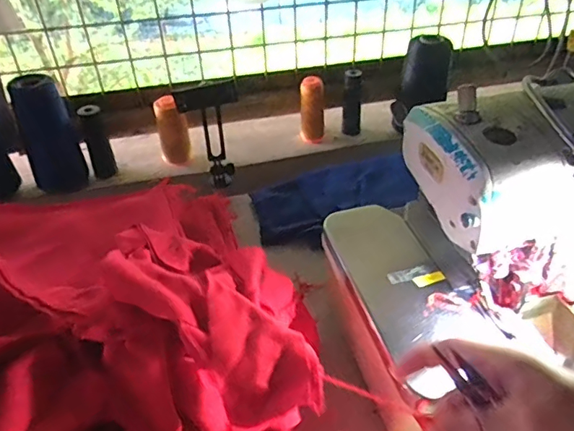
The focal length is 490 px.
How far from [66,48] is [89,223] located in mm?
367

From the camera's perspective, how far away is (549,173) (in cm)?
34.4

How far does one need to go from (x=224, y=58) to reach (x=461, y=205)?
1.968 ft

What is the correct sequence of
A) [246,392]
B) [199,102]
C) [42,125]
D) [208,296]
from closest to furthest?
[246,392]
[208,296]
[199,102]
[42,125]

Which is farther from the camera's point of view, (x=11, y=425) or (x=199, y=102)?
(x=199, y=102)

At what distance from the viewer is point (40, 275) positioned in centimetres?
46.7

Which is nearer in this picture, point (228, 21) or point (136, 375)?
point (136, 375)

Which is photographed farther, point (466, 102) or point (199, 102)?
point (199, 102)

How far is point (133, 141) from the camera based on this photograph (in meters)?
0.894

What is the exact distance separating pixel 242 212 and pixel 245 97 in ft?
0.988

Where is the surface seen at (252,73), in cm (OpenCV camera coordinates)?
(-6.0, -24.6, 85.5)

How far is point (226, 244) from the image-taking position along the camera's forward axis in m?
0.553

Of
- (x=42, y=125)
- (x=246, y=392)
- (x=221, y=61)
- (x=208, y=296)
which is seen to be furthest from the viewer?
(x=221, y=61)

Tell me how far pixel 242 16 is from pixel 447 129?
546mm

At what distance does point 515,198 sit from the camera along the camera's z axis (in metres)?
0.378

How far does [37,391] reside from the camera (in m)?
0.328

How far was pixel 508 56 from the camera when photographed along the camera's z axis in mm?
964

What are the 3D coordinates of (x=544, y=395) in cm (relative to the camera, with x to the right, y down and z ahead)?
(12.9, 9.0, 24.3)

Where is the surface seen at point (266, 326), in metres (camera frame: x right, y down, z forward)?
(-0.014, 0.075, 0.335)

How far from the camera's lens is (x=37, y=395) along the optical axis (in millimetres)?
327

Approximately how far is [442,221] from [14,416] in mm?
325

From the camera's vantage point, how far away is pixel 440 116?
1.194 feet

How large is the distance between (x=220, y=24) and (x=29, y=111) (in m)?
0.318
